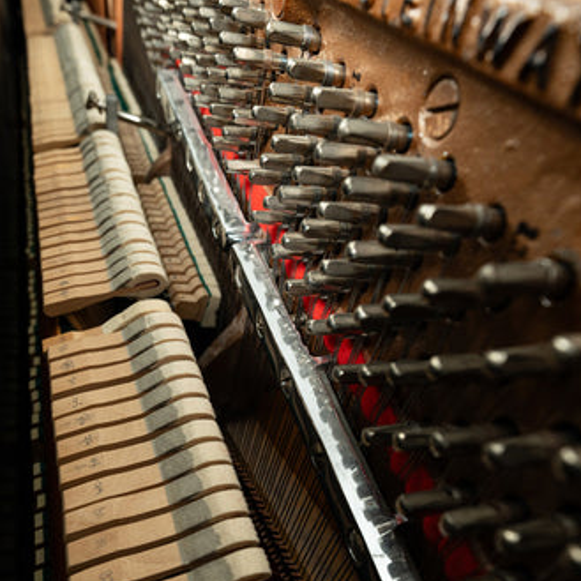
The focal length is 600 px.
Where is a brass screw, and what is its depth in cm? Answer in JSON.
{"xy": [440, 108], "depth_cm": 19.7}
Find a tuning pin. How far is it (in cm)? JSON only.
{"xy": [527, 279], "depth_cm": 15.2}
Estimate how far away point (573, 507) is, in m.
0.162
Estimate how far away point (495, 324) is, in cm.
18.1
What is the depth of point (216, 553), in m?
0.260
